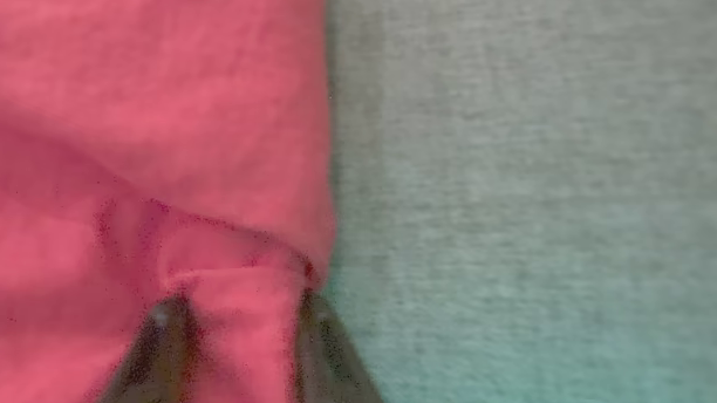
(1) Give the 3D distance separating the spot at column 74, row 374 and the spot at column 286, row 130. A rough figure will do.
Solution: 5 centimeters.
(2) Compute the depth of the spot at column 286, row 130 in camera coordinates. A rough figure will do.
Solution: 10 centimeters.
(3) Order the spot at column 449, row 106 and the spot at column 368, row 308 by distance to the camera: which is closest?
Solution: The spot at column 368, row 308.
